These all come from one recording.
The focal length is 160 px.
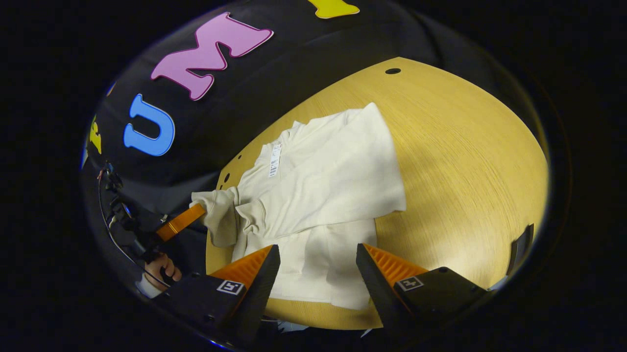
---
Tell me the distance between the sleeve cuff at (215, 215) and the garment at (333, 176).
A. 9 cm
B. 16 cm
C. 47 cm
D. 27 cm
D
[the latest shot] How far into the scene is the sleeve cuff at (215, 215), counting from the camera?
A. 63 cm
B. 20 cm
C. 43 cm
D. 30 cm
D
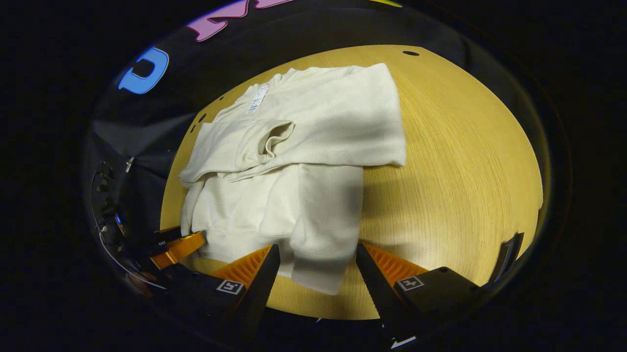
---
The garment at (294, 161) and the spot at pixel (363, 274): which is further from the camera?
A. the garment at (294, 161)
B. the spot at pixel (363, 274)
A
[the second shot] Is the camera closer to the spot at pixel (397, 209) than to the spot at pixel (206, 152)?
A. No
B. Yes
B
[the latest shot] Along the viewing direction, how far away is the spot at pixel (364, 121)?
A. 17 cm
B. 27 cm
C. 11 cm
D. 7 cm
A
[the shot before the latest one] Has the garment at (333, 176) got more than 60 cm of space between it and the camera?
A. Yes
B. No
B
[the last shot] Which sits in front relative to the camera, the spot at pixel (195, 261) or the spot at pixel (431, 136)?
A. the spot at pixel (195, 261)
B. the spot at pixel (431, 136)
B
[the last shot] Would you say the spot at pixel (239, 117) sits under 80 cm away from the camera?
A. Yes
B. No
A
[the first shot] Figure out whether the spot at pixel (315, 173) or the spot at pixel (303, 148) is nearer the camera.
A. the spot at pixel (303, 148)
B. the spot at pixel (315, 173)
B
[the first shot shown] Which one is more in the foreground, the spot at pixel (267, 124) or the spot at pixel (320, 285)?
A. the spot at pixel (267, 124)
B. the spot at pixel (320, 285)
B
